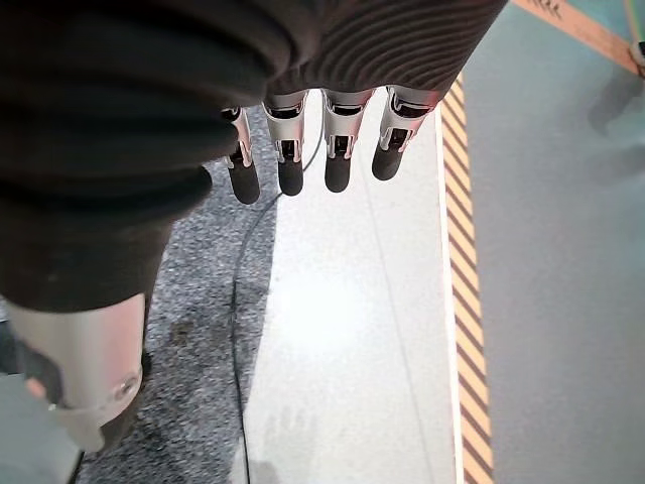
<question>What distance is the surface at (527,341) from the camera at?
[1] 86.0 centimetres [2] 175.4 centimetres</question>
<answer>[1] 86.0 centimetres</answer>
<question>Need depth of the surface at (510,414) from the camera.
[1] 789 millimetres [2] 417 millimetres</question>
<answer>[1] 789 millimetres</answer>
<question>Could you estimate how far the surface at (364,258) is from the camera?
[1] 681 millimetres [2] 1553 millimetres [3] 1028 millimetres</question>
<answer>[1] 681 millimetres</answer>
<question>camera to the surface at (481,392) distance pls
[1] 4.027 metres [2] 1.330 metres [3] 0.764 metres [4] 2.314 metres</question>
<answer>[3] 0.764 metres</answer>
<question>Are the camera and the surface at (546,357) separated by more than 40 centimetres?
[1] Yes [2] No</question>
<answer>[1] Yes</answer>
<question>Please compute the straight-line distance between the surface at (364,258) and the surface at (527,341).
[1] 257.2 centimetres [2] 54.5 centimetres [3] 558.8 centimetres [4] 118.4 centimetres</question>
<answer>[2] 54.5 centimetres</answer>
